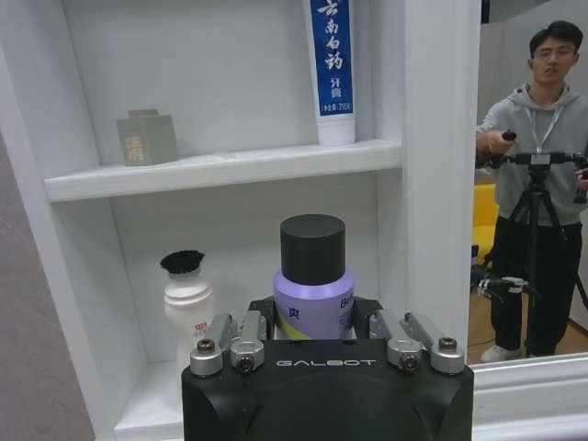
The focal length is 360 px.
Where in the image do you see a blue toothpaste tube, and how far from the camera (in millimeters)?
[331, 67], 286 millimeters

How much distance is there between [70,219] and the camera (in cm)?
28.5

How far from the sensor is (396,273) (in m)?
0.314

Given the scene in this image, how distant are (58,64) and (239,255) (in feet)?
0.735

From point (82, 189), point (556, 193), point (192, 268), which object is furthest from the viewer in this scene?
point (556, 193)

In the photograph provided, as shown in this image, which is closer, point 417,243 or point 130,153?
point 417,243

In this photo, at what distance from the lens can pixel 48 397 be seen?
0.423m

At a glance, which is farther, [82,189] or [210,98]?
[210,98]

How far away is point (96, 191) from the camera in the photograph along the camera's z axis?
263 mm

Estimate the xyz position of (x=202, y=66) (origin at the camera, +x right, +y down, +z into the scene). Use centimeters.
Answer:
(-8.2, -14.0, 31.8)

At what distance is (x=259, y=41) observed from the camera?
312mm

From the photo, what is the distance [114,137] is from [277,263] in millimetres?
196

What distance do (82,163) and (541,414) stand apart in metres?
0.455

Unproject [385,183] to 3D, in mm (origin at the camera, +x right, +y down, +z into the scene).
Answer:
(81, -38, 324)

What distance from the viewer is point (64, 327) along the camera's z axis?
28.5 centimetres

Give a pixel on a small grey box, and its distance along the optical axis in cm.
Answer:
(148, 138), 28.8 cm

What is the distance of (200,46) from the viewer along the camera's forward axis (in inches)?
12.35

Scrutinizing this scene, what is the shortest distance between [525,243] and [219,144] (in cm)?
131.1

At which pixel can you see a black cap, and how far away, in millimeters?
(312,250), 170 millimeters

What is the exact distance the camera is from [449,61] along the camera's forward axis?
0.236 metres
